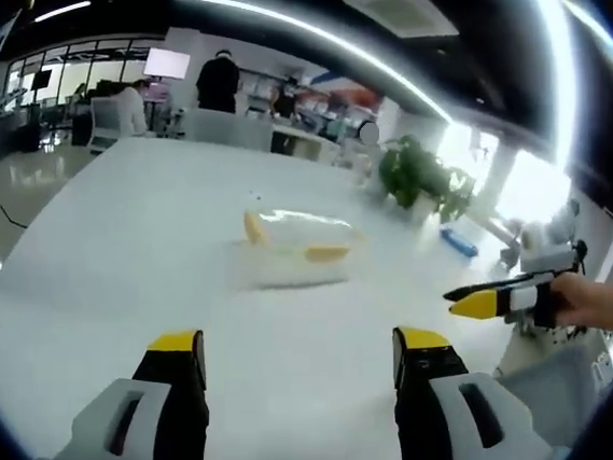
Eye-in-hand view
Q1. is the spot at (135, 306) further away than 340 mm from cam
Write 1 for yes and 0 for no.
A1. 0

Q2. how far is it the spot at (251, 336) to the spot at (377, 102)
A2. 5915 mm

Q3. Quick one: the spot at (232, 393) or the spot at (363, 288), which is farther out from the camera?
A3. the spot at (363, 288)

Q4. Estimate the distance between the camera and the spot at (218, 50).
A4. 3124 mm

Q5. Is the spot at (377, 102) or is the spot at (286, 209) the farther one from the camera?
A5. the spot at (377, 102)

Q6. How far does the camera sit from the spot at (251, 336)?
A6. 222 mm

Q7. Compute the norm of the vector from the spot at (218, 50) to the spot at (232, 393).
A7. 4925 mm

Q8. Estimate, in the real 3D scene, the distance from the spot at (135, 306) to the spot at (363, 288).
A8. 329 mm

